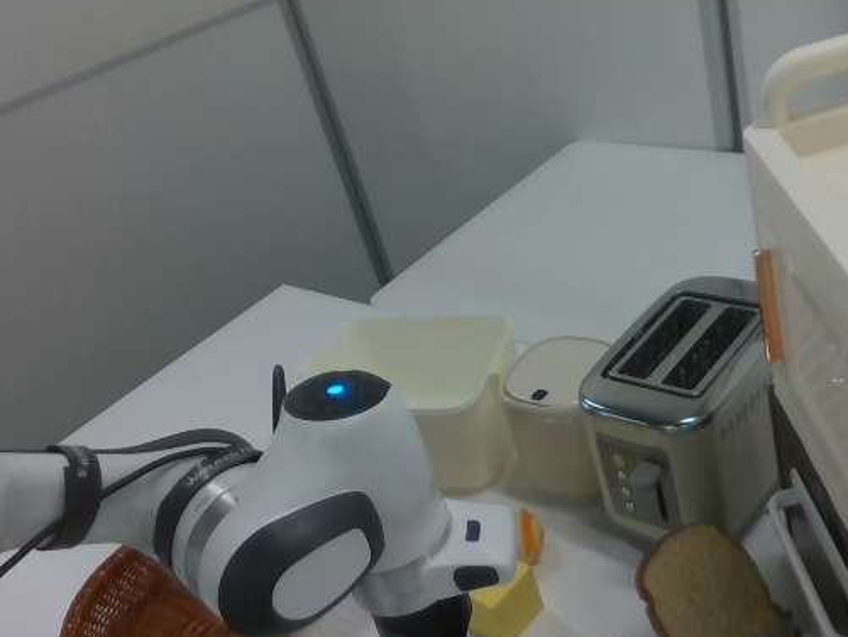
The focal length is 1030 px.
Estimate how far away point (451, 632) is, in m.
0.78
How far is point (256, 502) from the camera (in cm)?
64.3
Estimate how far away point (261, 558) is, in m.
0.63
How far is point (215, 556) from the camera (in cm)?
63.3
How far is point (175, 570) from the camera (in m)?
0.67
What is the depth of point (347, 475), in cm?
66.1
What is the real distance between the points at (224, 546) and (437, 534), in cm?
15.6
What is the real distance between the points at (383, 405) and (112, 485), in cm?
18.4
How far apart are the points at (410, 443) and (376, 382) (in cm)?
4.7
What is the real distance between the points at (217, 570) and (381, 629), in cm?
18.1
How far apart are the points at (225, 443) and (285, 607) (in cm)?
14.5
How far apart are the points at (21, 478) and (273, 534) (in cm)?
15.0
